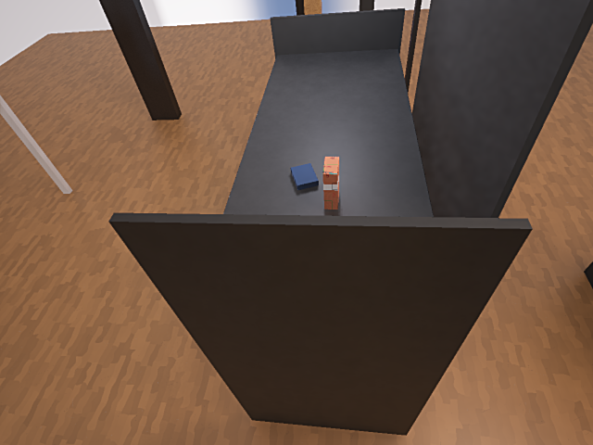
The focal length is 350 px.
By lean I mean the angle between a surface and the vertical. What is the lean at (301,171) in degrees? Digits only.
90

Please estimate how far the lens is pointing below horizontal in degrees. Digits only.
47

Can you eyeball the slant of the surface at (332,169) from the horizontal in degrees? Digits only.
1

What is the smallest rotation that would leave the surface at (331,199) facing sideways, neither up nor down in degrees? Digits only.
0

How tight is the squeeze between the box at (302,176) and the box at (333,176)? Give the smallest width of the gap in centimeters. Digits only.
3.9

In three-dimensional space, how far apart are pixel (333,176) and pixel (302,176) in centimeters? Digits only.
19.8

